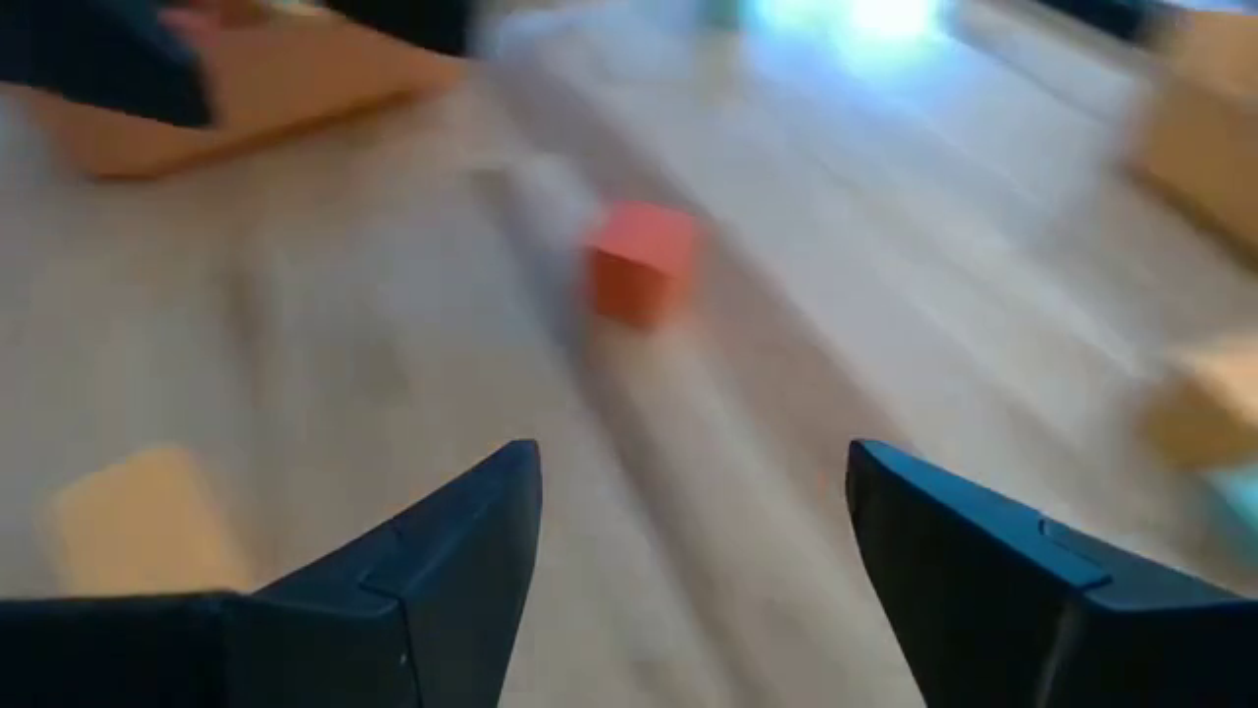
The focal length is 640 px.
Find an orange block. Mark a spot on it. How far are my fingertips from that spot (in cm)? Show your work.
Where the fingertips would meet: pixel (703, 466), depth ≈ 10.9 cm
Orange block: pixel (643, 242), depth ≈ 21.1 cm
Ahead = object depth - fingertip depth = 21.1 - 10.9 = 10.2 cm
Right of the fingertips ≈ -1.0 cm
Down from the fingertips ≈ -5.6 cm
Straight-line distance = √(ahead² + right² + down²) = √(10.2² + (-1.0)² + (-5.6)²) = 11.7 cm
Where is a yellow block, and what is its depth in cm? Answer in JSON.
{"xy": [142, 531], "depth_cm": 15.6}
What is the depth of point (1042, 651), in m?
0.061
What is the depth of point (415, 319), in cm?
22.7
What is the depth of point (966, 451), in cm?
19.6
